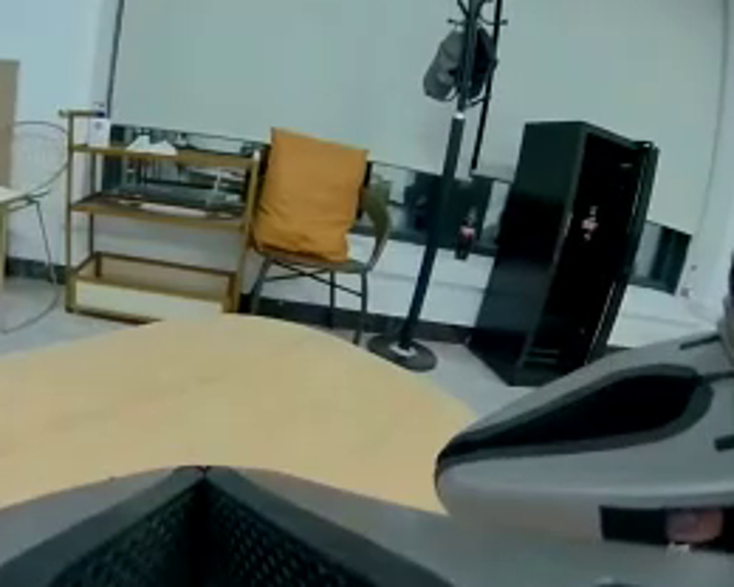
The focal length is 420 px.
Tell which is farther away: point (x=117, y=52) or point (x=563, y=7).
That would be point (x=563, y=7).

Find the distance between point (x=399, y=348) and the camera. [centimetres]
Maybe 193 cm.

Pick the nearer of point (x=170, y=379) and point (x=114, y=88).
Point (x=170, y=379).

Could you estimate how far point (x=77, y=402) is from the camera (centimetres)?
The camera is 35 cm from point (x=77, y=402).

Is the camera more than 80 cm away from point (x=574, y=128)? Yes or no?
Yes.

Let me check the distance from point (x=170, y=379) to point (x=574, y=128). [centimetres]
Around 174 cm, point to point.

